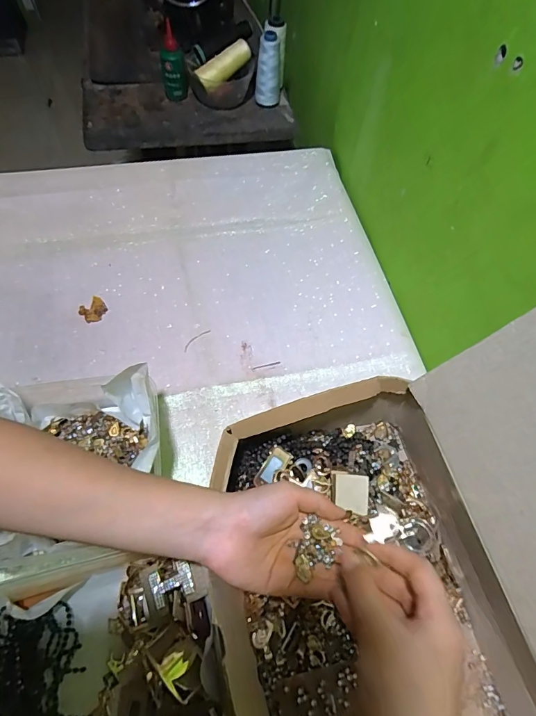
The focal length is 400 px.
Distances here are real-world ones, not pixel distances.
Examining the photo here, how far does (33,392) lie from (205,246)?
0.317 metres

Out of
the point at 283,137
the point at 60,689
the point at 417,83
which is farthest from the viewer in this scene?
the point at 283,137

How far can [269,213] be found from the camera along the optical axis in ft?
2.082

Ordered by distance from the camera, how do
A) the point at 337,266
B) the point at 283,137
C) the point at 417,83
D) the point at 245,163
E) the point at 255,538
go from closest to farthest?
the point at 255,538 < the point at 417,83 < the point at 337,266 < the point at 245,163 < the point at 283,137

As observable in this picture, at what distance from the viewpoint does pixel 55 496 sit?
26.7 cm

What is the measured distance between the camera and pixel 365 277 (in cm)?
57.9

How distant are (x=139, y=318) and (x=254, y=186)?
291mm

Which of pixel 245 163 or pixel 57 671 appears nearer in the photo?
pixel 57 671

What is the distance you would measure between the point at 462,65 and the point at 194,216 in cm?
38.9

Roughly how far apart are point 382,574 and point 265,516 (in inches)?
3.60

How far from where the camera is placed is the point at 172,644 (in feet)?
1.053

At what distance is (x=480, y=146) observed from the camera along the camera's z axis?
0.375m

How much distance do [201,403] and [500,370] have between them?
31.4 cm

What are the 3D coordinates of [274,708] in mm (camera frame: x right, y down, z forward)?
(6, 293, 340)

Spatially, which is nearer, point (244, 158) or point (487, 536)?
point (487, 536)

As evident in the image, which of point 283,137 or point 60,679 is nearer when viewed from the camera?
point 60,679

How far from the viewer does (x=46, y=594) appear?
14.68 inches

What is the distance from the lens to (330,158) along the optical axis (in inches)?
27.05

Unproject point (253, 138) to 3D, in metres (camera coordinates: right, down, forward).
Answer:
(-0.028, -0.406, 0.750)

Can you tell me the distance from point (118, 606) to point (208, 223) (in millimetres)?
503

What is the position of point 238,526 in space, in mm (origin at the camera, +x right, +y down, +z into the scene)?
(-21, 122, 294)

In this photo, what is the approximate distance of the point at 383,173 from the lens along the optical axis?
56.2 centimetres

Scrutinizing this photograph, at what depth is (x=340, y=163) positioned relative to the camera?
0.684 m
